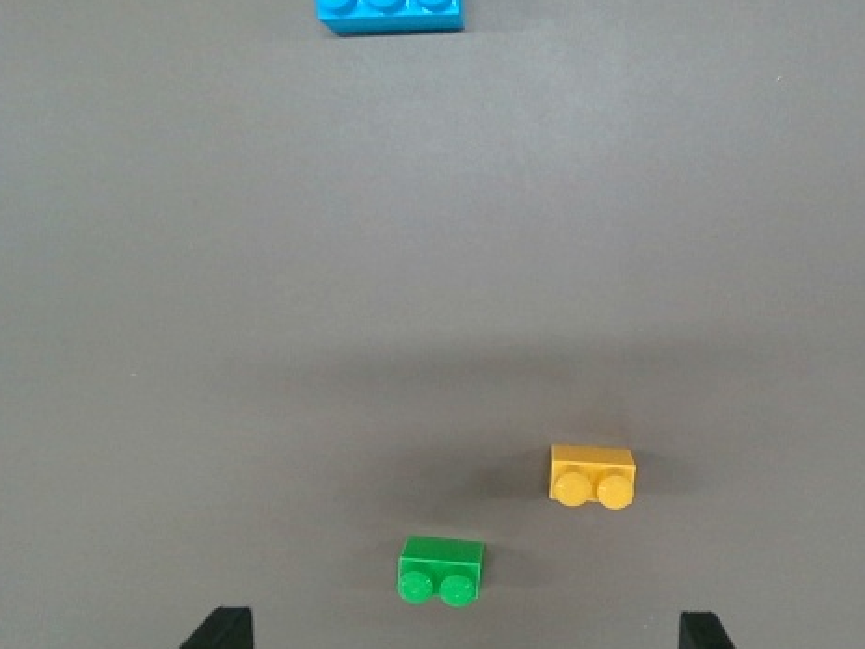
Drawing a vertical divider line midway between the green brick at x=438, y=568 and the yellow block at x=586, y=475, which side of it is the yellow block at x=586, y=475 on, left or right? right
Turning the picture a quarter turn clockwise, is the yellow block at x=586, y=475 then above or below the green brick at x=438, y=568? below
